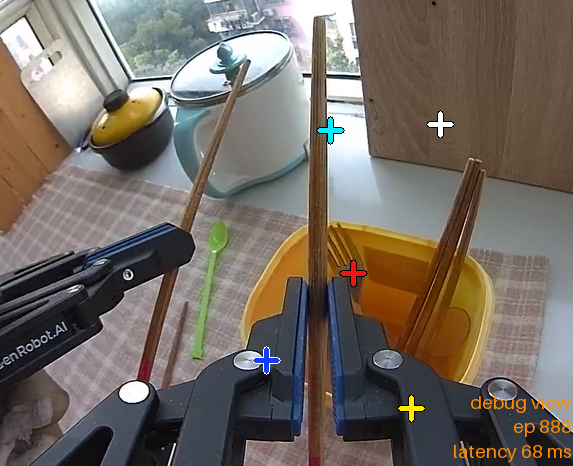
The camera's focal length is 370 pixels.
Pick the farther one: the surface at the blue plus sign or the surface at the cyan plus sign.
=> The surface at the cyan plus sign is further.
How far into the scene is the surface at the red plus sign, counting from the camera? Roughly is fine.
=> I'd say 27 cm.
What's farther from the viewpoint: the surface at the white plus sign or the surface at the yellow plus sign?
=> Looks like the surface at the white plus sign.
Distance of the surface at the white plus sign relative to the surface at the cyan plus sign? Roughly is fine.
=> Around 18 cm, point to point.
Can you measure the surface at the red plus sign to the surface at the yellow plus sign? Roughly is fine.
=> Just about 20 cm.
